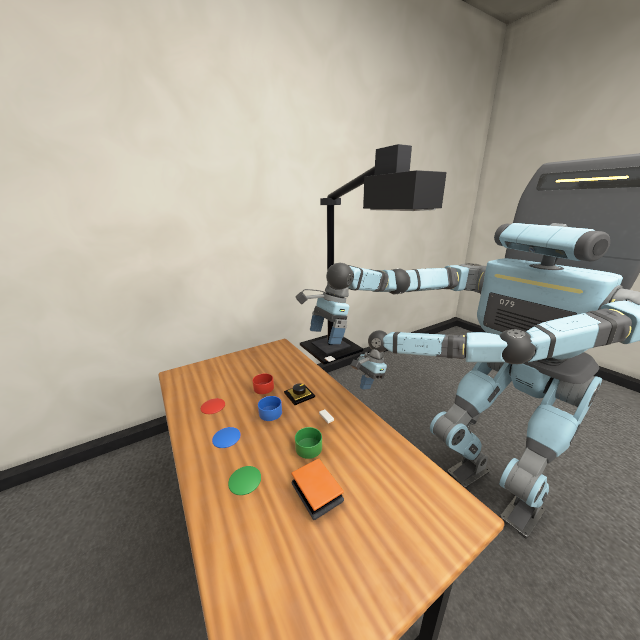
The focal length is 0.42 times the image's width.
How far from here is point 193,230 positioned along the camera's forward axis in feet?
5.99

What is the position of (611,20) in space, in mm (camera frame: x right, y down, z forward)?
(2169, -2229, 2138)

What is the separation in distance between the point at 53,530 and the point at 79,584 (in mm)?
377

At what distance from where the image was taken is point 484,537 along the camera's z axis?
70.2 centimetres

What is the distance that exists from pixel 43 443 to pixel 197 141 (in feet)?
6.73

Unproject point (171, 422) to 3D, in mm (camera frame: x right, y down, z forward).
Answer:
(-563, 389, 1089)

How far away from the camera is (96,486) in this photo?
1.67 meters

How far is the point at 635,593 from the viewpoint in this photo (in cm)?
117.7

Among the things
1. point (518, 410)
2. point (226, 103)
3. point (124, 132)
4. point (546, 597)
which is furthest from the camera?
point (518, 410)

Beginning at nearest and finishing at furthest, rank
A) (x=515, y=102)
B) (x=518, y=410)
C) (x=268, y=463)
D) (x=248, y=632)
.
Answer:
(x=248, y=632) < (x=268, y=463) < (x=518, y=410) < (x=515, y=102)

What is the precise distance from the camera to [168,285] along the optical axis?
1849 mm

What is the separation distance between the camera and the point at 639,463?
1750 mm

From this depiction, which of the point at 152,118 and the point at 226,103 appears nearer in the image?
the point at 152,118

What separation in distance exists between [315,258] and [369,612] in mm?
2103

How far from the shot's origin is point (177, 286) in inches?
74.00

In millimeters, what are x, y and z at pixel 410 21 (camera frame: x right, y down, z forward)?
(680, -2242, 2158)

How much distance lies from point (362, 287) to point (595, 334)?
66.3 centimetres

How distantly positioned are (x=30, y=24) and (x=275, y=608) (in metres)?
2.29

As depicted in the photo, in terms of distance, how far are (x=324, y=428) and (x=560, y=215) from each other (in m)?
1.18

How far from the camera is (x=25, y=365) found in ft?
5.23

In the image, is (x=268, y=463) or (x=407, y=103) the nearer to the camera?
(x=268, y=463)

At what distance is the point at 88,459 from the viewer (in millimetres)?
1839

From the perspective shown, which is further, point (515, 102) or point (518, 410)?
point (515, 102)
